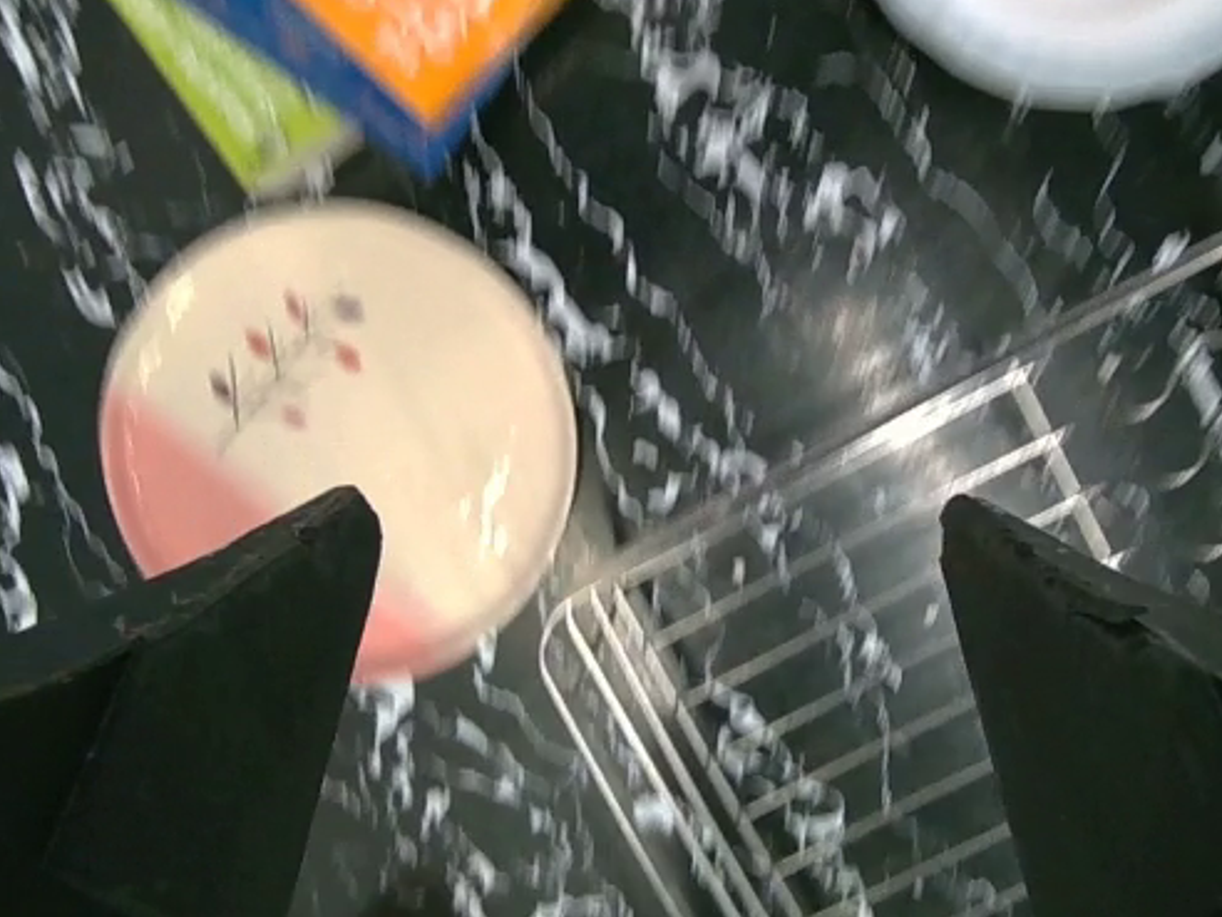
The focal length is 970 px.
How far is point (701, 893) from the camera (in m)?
0.46
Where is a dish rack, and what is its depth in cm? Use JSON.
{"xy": [758, 687], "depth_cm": 44.6}
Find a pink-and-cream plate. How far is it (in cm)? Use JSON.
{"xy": [321, 346], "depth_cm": 42.4}
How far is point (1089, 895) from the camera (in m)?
0.10
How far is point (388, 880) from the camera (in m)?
0.46
